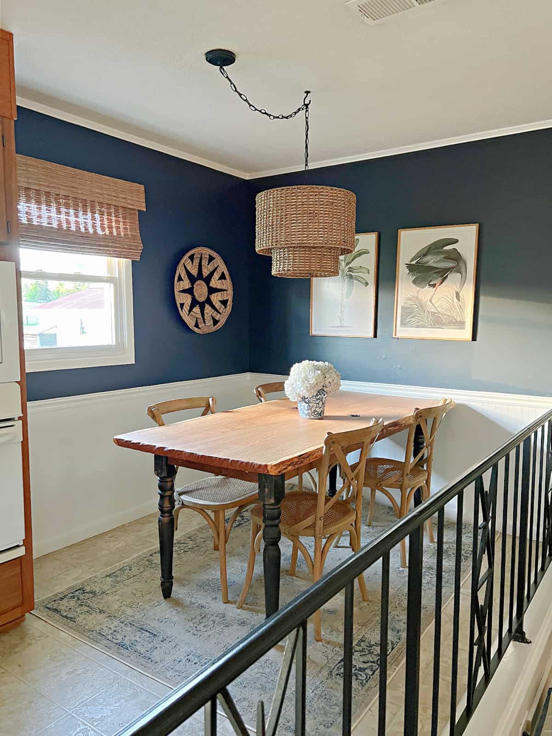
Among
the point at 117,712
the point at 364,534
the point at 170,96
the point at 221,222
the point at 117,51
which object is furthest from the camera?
the point at 221,222

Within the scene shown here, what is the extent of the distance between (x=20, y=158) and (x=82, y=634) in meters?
2.47

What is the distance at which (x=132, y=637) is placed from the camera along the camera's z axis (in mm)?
2453

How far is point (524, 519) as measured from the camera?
2.10 m

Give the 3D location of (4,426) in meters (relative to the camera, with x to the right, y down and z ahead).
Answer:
(-1.20, 0.26, 2.45)

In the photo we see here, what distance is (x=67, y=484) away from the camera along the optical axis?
3.46 metres

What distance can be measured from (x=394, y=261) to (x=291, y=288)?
3.11ft

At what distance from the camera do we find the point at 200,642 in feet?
7.92

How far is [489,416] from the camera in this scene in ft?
12.4

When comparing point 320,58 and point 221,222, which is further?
point 221,222

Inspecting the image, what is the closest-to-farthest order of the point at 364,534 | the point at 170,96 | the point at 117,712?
the point at 117,712
the point at 170,96
the point at 364,534

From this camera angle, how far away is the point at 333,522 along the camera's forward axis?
2570 mm

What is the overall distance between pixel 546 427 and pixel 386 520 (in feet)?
4.10

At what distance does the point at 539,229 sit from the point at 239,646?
3541 millimetres

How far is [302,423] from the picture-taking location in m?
3.08

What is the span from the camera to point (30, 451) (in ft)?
10.6

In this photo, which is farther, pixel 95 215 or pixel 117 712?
pixel 95 215

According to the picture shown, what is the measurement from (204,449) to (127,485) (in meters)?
1.63

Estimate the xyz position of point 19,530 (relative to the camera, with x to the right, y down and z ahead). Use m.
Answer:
(-1.16, 0.73, 2.51)

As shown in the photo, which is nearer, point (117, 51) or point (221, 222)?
point (117, 51)

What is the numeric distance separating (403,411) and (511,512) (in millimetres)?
1132

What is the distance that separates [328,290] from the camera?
4.46m

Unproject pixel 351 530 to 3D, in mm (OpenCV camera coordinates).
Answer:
(362, 776, 2654)
